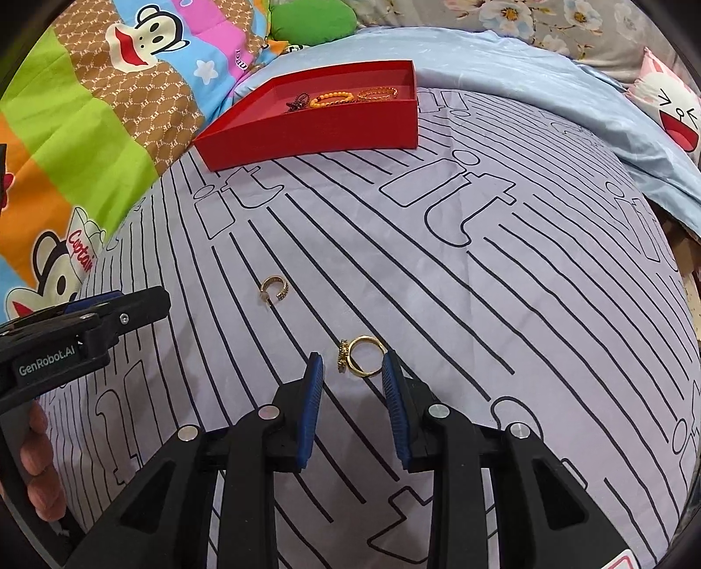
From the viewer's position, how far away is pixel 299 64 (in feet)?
1.353

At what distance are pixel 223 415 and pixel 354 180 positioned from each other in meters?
0.190

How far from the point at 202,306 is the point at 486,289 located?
0.592 feet

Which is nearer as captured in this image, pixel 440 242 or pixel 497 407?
pixel 497 407

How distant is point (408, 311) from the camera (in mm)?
141

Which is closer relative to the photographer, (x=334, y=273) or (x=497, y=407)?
(x=497, y=407)

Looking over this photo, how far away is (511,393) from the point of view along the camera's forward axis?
108 mm

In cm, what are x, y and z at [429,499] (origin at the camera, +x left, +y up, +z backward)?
(-3.4, -9.0, -9.1)

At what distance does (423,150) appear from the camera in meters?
0.217

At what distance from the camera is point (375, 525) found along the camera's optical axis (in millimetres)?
88

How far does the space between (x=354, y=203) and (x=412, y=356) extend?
0.117 m

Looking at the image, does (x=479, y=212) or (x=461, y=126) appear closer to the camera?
(x=479, y=212)

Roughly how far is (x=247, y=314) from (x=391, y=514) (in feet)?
0.447

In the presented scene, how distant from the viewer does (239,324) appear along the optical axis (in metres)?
0.155

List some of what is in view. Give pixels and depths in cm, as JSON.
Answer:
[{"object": "striped sheet", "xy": [438, 285], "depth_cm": 14.5}]

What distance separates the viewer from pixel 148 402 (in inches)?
5.26

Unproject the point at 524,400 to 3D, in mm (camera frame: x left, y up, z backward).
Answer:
(-83, -51, -104)

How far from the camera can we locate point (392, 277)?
153 mm
